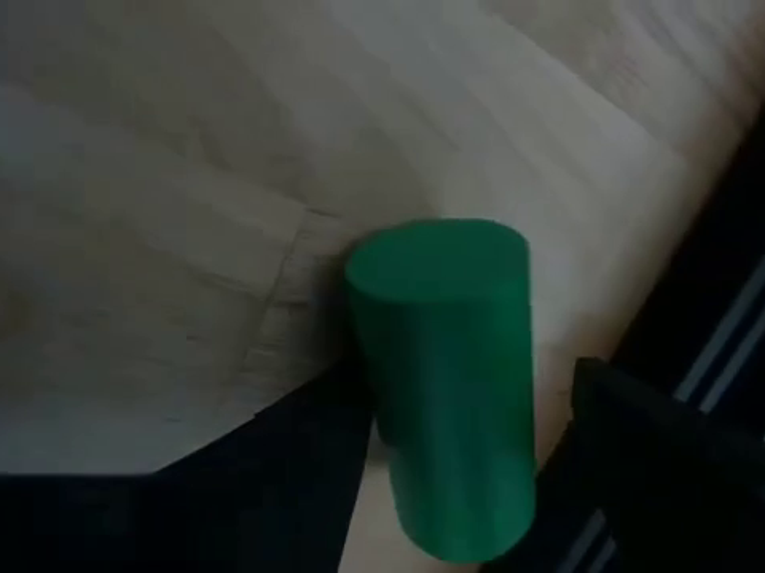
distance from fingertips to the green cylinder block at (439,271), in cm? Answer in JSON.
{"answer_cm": 3.7}
